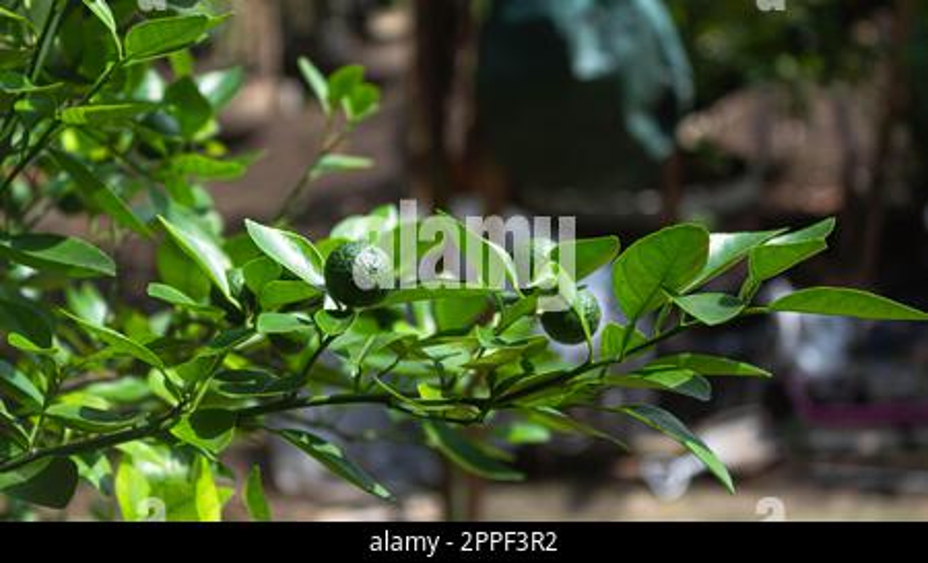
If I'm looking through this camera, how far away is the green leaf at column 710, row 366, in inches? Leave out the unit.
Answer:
38.2
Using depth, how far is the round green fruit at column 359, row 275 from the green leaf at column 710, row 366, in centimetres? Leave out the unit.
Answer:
14.6
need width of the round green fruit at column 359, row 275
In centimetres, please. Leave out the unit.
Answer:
2.7
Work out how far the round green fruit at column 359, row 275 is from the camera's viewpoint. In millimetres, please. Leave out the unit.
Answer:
947
